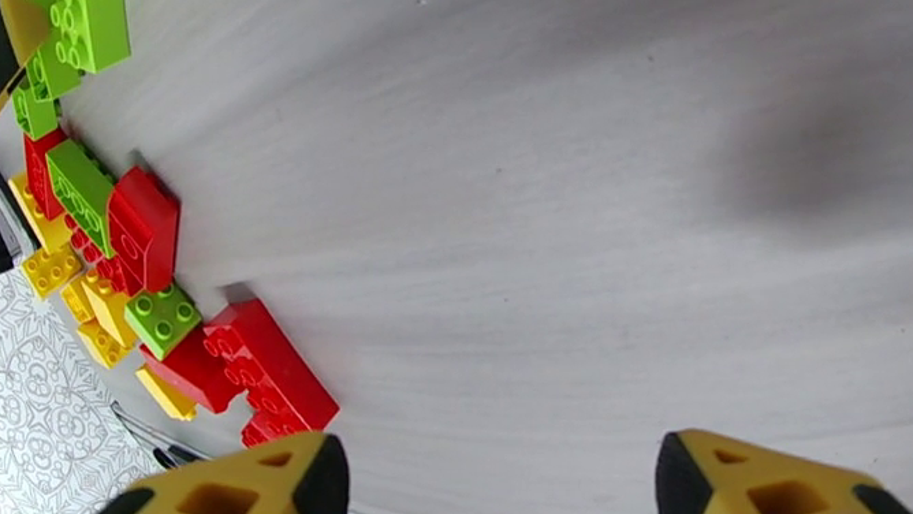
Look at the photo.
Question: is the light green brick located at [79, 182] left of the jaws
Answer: Yes.

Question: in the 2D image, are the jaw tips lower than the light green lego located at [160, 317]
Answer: Yes.

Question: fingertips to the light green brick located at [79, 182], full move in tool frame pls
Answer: 0.218 metres left, 0.020 metres down and 0.142 metres forward.

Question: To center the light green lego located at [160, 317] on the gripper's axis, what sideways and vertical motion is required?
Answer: 0.177 metres left and 0.087 metres down.

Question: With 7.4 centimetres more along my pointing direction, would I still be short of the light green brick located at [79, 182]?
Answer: Yes.

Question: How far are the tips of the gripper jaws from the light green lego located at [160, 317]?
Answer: 0.233 metres.

